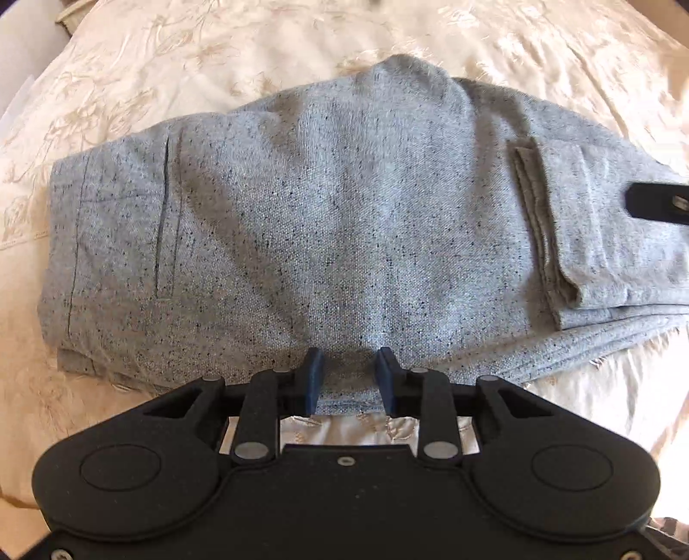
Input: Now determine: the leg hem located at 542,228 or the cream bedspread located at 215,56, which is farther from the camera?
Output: cream bedspread
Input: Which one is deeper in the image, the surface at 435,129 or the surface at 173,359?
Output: surface at 435,129
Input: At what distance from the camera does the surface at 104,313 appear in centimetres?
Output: 16.1
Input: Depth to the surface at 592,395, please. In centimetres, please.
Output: 18.2
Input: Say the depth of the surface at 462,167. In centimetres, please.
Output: 18.9
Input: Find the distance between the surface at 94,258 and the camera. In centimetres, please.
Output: 16.5
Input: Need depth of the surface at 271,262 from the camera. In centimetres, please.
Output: 17.2
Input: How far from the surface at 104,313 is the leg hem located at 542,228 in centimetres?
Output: 28.0
